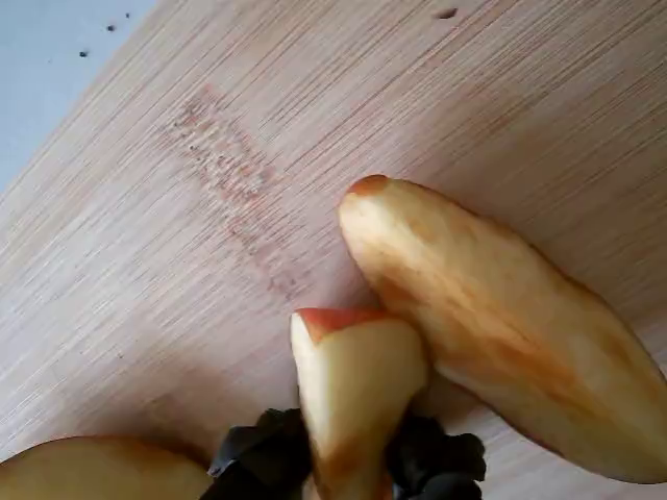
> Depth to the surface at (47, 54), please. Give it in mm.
The depth is 110 millimetres.
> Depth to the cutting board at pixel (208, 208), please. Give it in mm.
The depth is 116 millimetres.
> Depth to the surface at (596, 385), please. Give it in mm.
The depth is 74 millimetres.
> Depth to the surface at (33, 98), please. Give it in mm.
The depth is 115 millimetres.
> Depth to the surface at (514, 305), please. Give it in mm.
The depth is 76 millimetres.
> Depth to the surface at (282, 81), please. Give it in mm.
The depth is 102 millimetres.
